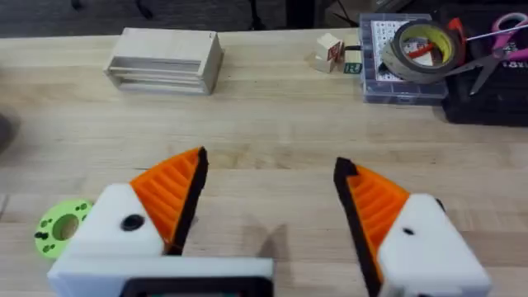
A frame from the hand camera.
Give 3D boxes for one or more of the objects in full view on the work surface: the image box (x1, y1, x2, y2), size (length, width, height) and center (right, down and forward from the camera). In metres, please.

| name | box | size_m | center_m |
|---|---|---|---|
| small wooden block | [315, 33, 342, 60] | [0.035, 0.034, 0.060] | [0.113, -0.169, 0.542] |
| wooden box | [104, 28, 223, 94] | [0.190, 0.108, 0.055] | [-0.179, -0.161, 0.564] |
| small wooden block | [307, 53, 335, 73] | [0.061, 0.023, 0.028] | [0.102, -0.164, 0.557] |

